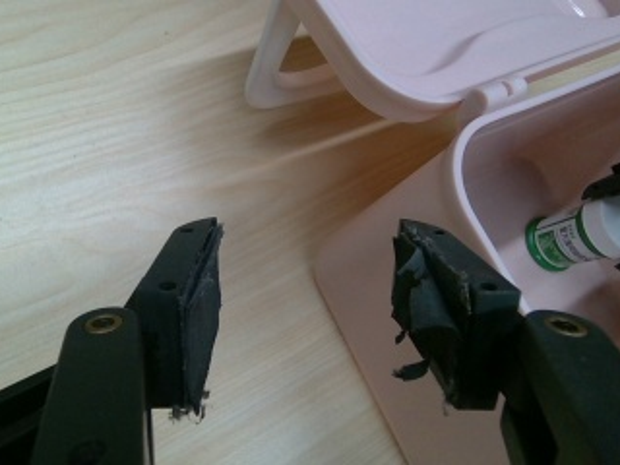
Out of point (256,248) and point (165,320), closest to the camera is point (165,320).
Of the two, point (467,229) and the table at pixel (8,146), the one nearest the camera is point (467,229).
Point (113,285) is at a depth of 0.198 m.
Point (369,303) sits 0.194 m from the camera.
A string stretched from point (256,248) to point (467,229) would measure 0.133 m.
